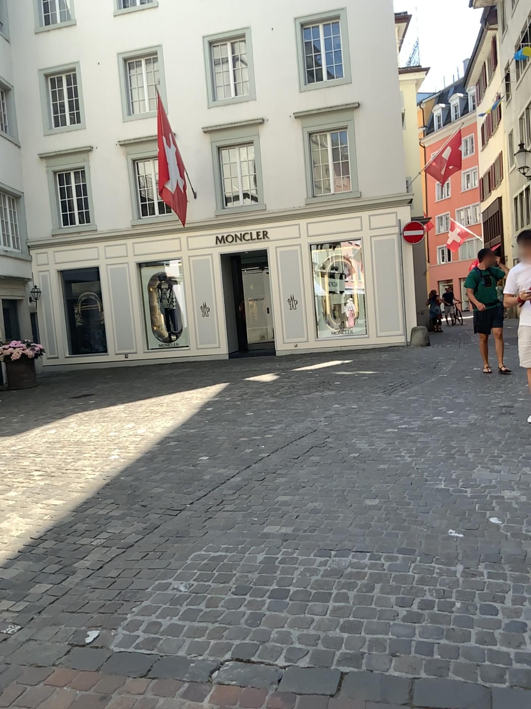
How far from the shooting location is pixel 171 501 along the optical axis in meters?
4.23

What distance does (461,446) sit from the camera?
480 centimetres

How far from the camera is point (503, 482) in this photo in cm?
389

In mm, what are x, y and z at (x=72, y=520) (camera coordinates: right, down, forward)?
(-1310, 1130, 3977)

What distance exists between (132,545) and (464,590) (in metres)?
1.87

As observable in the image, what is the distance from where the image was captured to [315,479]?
14.5 feet

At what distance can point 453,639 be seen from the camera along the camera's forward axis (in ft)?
7.38

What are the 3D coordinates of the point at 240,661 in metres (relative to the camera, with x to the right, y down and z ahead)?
(-0.10, 1.17, 2.24)

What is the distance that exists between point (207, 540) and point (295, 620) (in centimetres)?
107

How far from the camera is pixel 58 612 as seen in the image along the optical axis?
9.12 ft

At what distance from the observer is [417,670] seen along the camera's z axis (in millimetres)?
2090

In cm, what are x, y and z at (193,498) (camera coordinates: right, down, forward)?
(-53, 105, 426)

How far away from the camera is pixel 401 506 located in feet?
12.0

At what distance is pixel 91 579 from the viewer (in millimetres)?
3082

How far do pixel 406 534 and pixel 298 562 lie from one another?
2.12 ft
